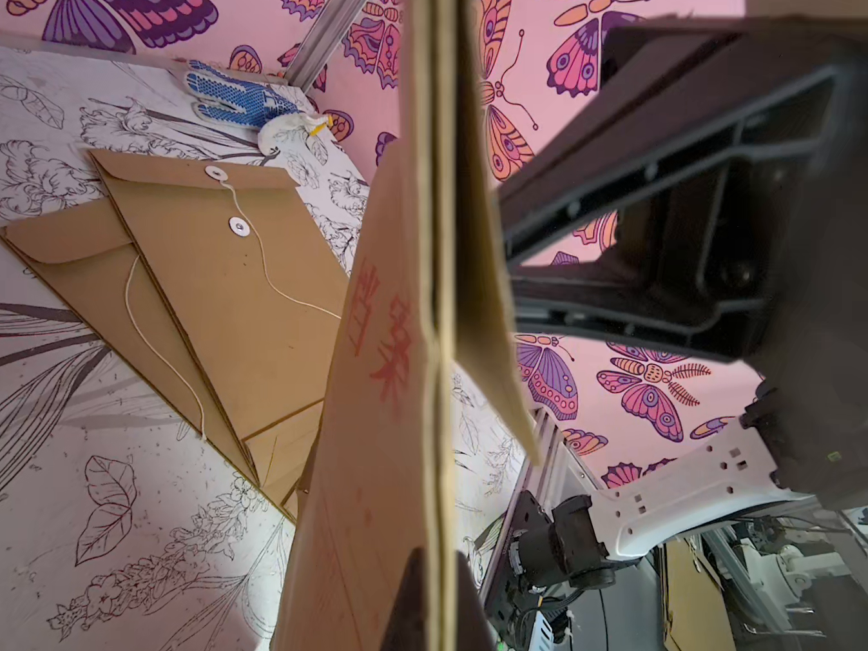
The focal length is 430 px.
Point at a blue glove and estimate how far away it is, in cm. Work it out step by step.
Location: (247, 104)
Edges: (187, 84), (277, 116)
Size in the image = sqrt((277 - 187)^2 + (116 - 84)^2) = 96 px
Physical size ≈ 12.3 cm
Depth = focal length * physical size / size in the image = 430 * 12.3 / 96 = 55.1 cm
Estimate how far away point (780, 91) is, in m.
0.08
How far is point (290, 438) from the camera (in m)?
0.42
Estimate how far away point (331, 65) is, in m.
0.78
